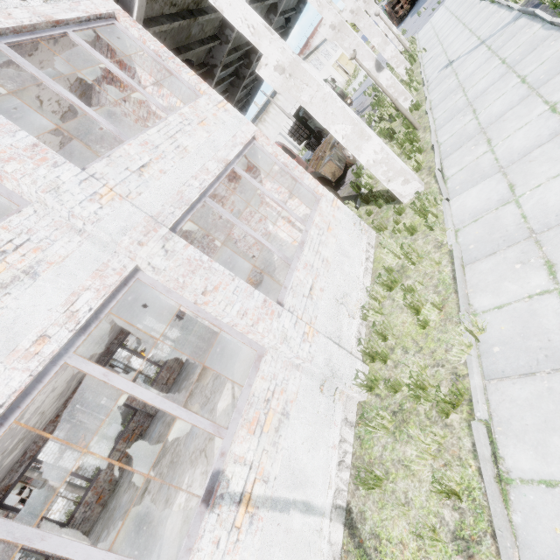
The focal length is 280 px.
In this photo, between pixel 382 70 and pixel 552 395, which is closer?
pixel 552 395

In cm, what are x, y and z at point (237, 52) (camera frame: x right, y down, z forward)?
(-230, -1231, 1518)

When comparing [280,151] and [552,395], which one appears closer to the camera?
[552,395]

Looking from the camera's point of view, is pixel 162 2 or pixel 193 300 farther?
pixel 162 2

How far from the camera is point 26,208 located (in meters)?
3.24

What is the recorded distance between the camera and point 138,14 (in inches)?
246

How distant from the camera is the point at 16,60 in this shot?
4.13 meters

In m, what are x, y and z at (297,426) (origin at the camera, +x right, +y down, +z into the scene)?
(0.24, 2.08, 3.97)

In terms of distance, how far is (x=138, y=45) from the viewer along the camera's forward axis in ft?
19.1

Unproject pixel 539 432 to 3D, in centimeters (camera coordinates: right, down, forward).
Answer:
(250, 147, 270)

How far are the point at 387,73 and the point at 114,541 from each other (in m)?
17.5

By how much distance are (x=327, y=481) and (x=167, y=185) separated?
197 inches

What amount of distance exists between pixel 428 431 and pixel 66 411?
40.6 feet

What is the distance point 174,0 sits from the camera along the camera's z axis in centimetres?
795

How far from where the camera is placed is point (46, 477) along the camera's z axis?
1667 cm

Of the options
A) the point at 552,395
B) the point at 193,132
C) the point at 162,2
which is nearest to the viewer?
the point at 552,395

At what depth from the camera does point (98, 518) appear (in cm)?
954

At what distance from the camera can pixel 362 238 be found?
24.0 ft

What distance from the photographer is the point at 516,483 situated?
8.61ft

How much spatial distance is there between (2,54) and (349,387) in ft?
25.9

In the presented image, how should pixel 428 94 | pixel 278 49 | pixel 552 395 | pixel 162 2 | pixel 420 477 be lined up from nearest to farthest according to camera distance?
1. pixel 552 395
2. pixel 420 477
3. pixel 278 49
4. pixel 162 2
5. pixel 428 94

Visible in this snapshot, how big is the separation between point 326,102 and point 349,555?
26.2 feet

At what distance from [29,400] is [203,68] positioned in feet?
47.7
